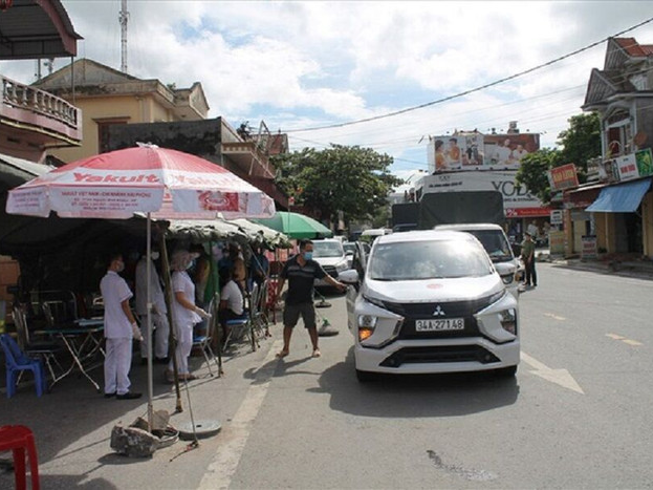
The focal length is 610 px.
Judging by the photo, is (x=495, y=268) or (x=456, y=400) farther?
(x=495, y=268)

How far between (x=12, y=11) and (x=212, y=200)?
9558 mm

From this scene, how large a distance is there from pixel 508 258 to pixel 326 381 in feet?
24.9

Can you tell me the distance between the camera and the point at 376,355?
645cm

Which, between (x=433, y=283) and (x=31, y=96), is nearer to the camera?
(x=433, y=283)

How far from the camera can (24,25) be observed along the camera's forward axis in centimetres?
1273

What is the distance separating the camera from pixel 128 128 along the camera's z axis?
21.1 meters

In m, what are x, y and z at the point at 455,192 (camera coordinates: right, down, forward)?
(3.91, -1.59, 18.34)

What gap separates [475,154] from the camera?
70.4 m

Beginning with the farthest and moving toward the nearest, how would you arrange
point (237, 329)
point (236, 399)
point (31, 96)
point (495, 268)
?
point (31, 96) > point (237, 329) > point (495, 268) > point (236, 399)

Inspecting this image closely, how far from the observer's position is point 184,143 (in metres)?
21.0

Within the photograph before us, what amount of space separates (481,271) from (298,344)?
3.85 metres

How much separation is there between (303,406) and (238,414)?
2.18 ft

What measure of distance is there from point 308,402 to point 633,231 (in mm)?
28760

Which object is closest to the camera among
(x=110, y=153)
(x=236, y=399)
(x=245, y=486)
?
(x=245, y=486)

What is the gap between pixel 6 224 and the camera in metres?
8.57

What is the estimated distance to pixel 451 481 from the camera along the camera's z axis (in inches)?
163

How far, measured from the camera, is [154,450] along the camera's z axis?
5024 millimetres

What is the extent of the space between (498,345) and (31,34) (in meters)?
11.9

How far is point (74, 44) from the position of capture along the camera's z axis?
13500 millimetres

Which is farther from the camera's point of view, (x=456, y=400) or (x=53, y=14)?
(x=53, y=14)

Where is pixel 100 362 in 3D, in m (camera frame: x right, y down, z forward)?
(-3.20, 1.66, 8.66)

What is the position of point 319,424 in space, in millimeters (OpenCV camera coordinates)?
(-67, 1650, 5600)
